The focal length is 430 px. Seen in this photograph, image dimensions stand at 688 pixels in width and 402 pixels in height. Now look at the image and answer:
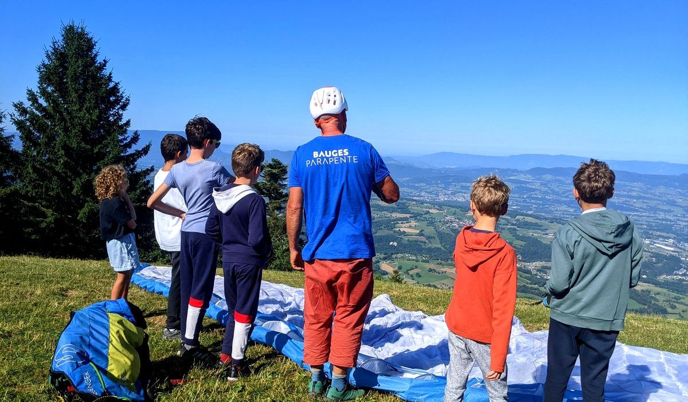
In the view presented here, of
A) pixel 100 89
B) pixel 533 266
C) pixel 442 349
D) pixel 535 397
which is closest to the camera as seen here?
pixel 535 397

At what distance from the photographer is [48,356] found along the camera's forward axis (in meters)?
4.08

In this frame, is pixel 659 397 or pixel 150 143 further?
pixel 150 143

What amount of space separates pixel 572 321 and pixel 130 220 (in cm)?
460

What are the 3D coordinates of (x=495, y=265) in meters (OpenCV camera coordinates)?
(1.01, 0.43, 2.84)

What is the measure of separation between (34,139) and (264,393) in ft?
105

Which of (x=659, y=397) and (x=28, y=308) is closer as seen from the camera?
(x=659, y=397)

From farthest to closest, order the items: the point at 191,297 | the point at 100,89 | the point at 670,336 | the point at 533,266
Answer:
the point at 533,266 > the point at 100,89 > the point at 670,336 > the point at 191,297

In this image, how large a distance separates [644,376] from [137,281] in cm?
748

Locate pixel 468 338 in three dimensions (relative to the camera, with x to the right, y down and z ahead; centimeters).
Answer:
(87, 95, 296)

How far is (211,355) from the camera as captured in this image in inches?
166

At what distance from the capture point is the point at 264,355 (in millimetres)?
4520

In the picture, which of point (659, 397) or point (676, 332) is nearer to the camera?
point (659, 397)

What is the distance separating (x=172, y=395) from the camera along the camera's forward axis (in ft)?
11.2

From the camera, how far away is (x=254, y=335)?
483cm

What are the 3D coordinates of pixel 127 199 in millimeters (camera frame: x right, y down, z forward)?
(-2549, -17, 5027)

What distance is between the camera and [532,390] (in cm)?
380

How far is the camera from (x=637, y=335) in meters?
7.30

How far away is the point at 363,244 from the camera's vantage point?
10.9 ft

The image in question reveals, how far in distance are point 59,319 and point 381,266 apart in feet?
217

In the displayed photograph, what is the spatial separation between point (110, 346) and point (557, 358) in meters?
3.42

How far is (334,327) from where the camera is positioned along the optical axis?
3520 millimetres

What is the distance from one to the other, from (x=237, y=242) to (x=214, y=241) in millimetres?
432
